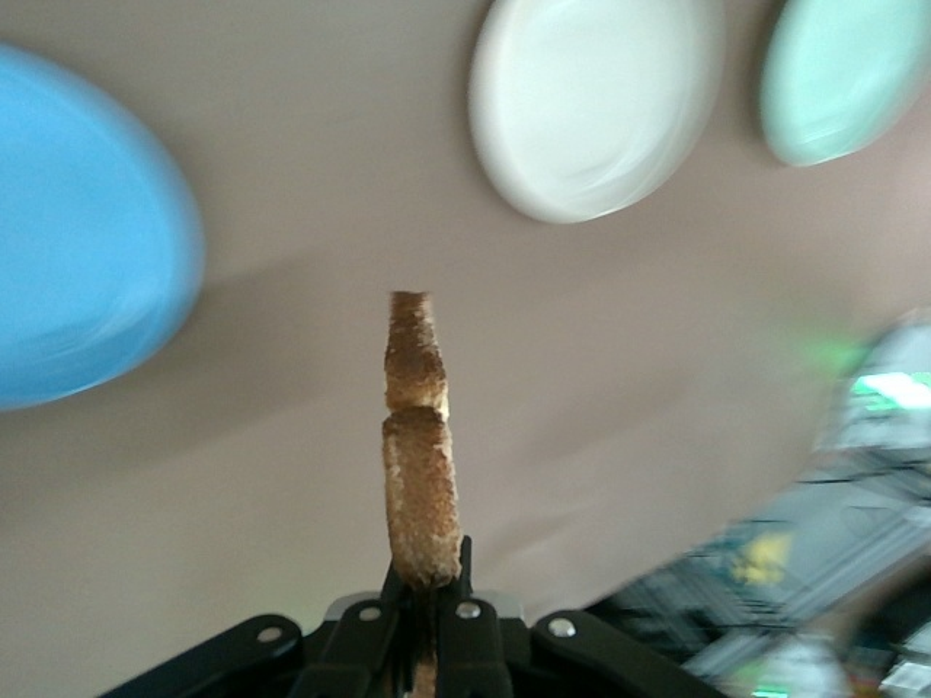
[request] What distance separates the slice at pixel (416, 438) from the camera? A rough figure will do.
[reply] approx. 5in
